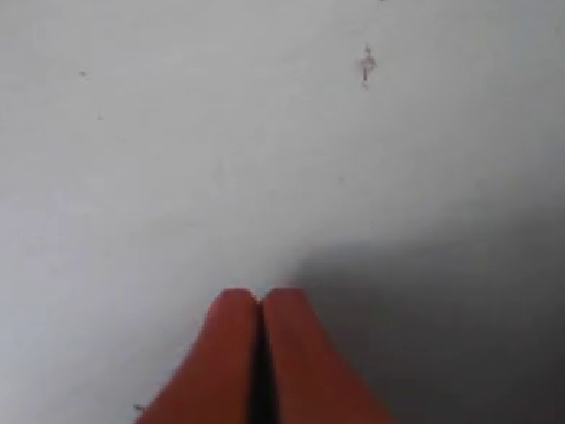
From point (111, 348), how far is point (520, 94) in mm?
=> 94
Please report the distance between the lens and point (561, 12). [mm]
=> 142
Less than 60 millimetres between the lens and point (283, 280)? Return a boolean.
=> false
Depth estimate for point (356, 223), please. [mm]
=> 141
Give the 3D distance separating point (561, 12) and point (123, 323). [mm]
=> 106
